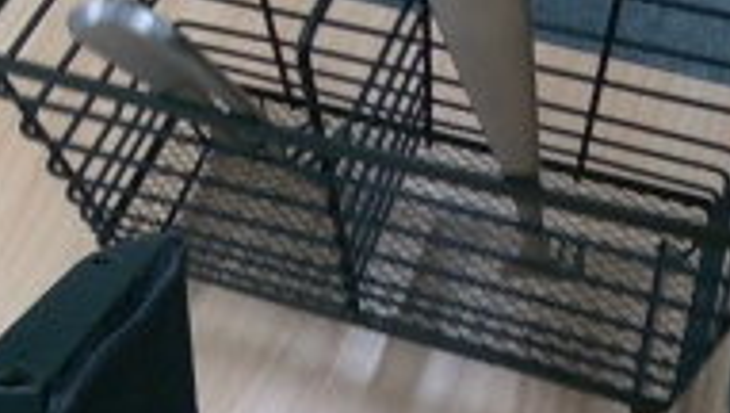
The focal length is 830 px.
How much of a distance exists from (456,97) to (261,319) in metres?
0.12

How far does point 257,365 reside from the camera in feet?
0.97

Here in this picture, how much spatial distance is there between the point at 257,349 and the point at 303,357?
1.7 centimetres

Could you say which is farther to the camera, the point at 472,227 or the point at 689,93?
the point at 689,93

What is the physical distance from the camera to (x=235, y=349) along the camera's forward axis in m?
0.30

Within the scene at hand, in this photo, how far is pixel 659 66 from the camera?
1.19 metres

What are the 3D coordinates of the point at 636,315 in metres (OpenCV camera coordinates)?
(0.097, 0.039, 0.287)

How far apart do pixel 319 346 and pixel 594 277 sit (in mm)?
100

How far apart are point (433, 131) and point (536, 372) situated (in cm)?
11.2

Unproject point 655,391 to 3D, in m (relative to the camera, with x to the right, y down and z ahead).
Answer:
(0.100, 0.063, 0.273)

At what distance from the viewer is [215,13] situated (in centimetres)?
39.0

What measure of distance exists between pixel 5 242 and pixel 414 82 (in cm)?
17.6

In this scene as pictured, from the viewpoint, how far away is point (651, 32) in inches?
48.08

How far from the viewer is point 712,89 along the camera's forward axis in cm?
34.2

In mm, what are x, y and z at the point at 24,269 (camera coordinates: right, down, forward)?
(-132, 25, 329)

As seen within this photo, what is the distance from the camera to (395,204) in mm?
326

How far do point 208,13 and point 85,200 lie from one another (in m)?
0.14

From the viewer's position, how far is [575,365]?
278mm

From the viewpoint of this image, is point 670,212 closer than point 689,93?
Yes

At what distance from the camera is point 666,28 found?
4.010 ft
